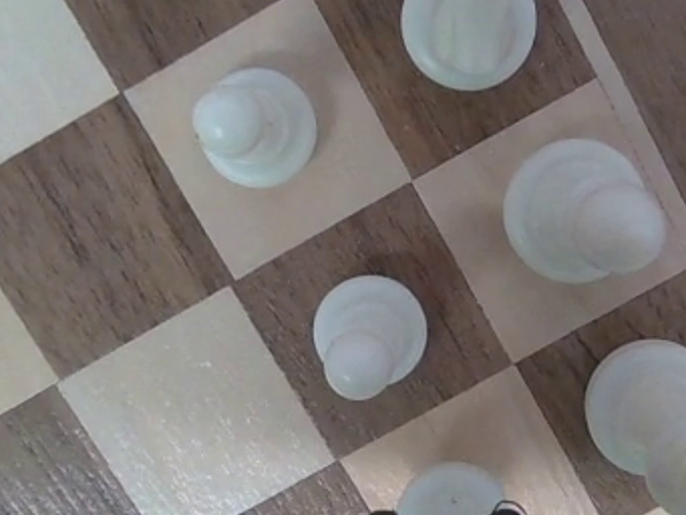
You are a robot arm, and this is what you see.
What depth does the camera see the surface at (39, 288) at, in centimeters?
11.9 cm, roughly.
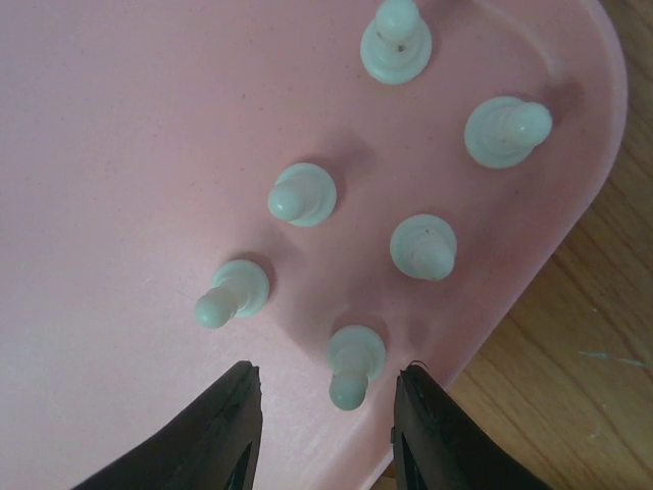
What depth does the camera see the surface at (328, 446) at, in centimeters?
11.5 cm, roughly.
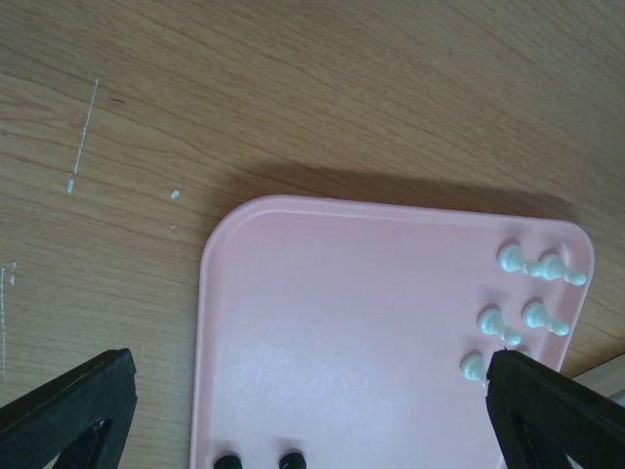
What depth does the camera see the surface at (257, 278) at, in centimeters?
18.2 cm, roughly.
